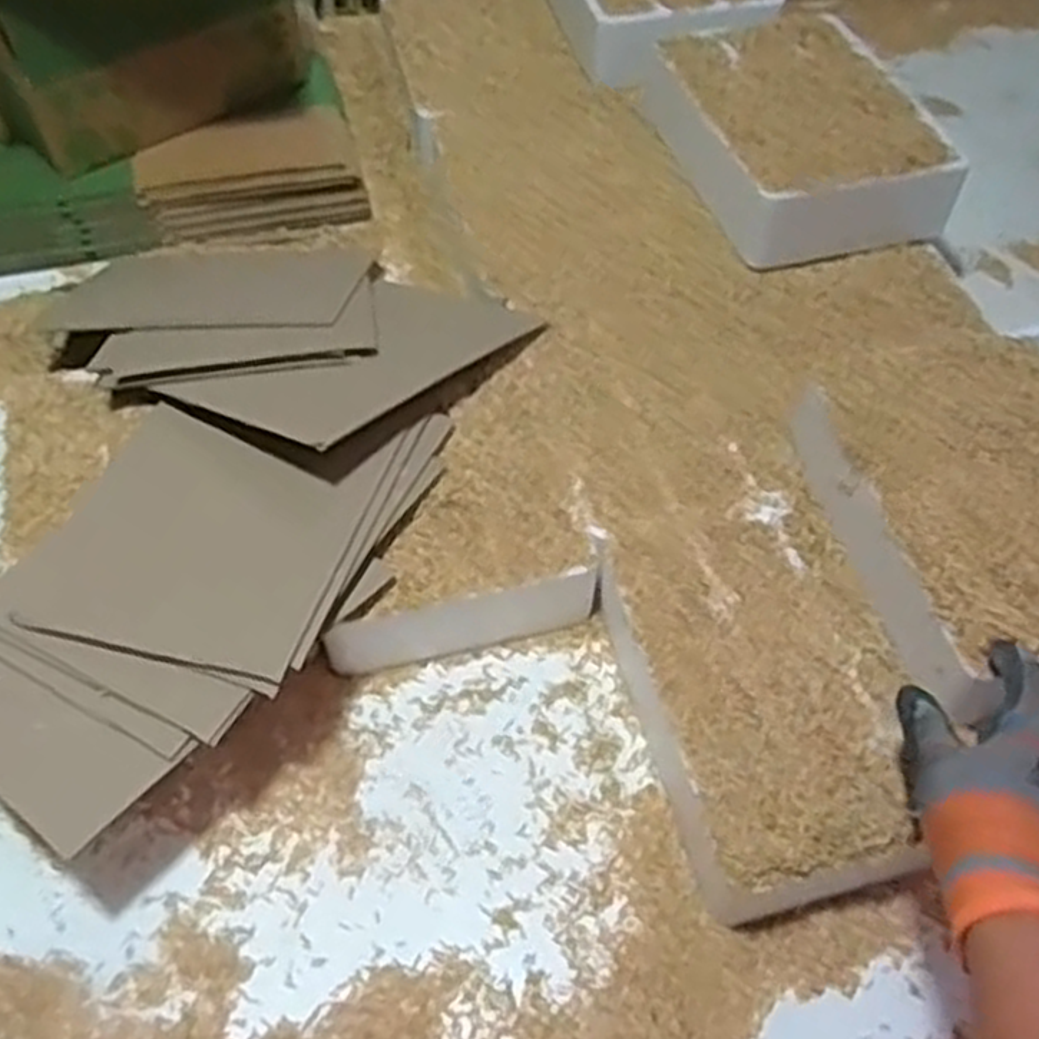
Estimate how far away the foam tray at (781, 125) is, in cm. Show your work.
Edge pixels: (639, 87), (965, 176)
Physical size ≈ 28.9 cm
Apparent size = √((965 − 639)² + (176 − 87)²) = 338 px
Focal length ≈ 1090 px
Distance from the camera = focal length × physical size ÷ apparent size = 1090 × 28.9 ÷ 338 = 93.2 cm
